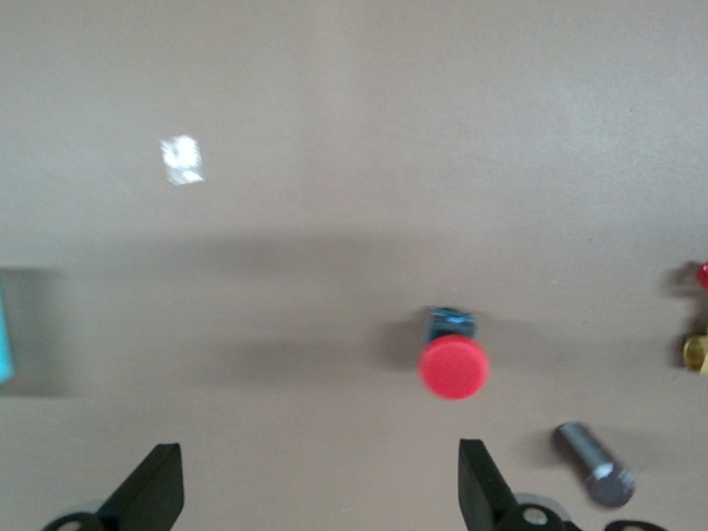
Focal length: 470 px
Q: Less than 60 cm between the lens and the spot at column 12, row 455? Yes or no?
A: Yes.
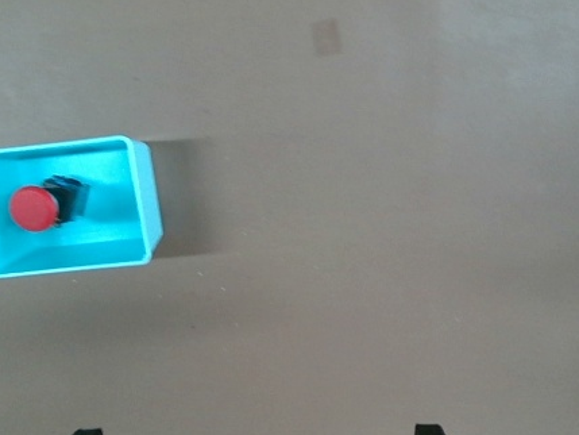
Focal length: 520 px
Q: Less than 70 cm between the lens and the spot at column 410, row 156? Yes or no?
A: Yes.
